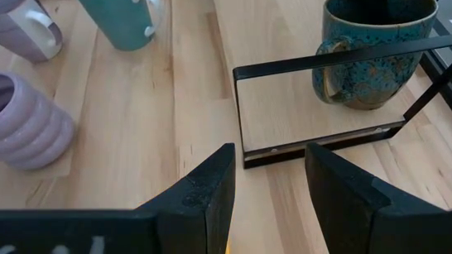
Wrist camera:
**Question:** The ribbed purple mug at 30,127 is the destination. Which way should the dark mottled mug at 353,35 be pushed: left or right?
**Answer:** Left.

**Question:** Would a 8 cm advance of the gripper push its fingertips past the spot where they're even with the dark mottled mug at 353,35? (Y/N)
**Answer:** N.

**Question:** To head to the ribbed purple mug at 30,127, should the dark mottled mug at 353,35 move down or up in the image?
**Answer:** Down.

